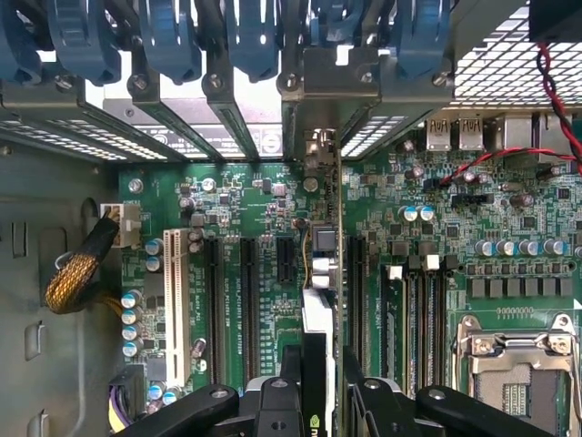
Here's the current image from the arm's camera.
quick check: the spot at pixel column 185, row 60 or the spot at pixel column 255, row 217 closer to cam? The spot at pixel column 185, row 60.
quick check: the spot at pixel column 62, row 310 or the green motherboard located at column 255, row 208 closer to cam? The spot at pixel column 62, row 310.
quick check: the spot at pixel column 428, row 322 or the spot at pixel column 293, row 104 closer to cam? The spot at pixel column 293, row 104.
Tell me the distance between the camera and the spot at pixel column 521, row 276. About 20.9cm.
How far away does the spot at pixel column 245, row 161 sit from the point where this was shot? About 20.7cm.
